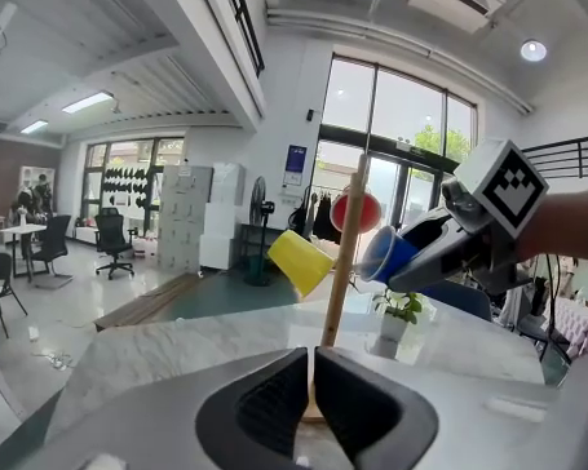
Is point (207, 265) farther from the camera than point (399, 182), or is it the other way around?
point (399, 182)
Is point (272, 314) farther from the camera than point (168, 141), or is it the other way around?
point (168, 141)
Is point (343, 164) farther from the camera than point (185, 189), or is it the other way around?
point (343, 164)
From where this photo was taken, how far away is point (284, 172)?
approx. 3.33 m
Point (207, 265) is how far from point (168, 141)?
approx. 2.83 m
